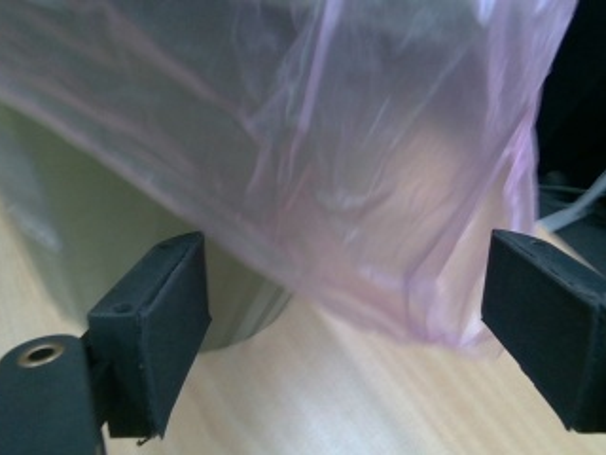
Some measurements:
What is the depth value of the spot at pixel (563, 230) (centimeters)? Number only.
=> 161.4
How much depth separates the spot at pixel (502, 294) from the spot at pixel (536, 433) (centimeters)? Number only.
=> 16.2
The spot at pixel (603, 268) is how far from the camera (centimeters)? Number only.
=> 152.7
If I'm looking through this camera, how far away is the spot at pixel (387, 347) (centimeters)? Number only.
=> 25.8
dist the spot at pixel (563, 230) to the spot at pixel (557, 209) (centimeters)? Number only.
=> 12.3
